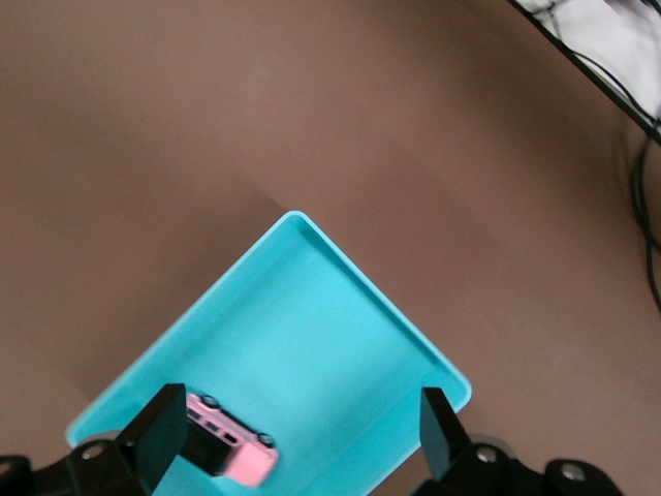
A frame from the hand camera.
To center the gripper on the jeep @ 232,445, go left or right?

left

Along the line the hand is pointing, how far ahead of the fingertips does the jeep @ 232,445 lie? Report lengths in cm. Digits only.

24.3

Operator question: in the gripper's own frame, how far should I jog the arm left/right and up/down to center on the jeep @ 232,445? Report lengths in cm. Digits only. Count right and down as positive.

-9.4, 17.9

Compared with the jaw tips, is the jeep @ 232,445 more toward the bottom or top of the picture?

bottom

